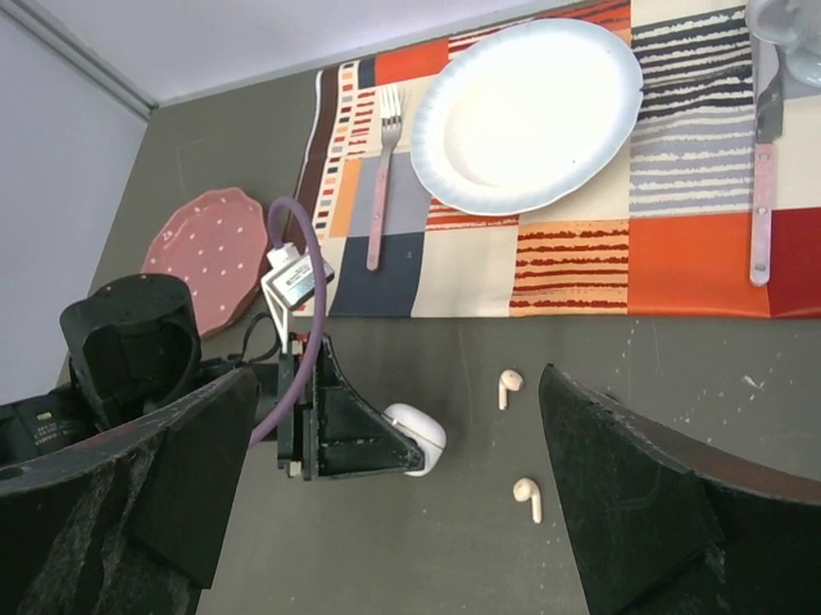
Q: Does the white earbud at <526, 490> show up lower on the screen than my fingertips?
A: Yes
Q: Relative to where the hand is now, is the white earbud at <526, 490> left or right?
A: Right
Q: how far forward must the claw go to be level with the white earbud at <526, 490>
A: About 0.055 m
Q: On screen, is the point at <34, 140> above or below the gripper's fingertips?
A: Above
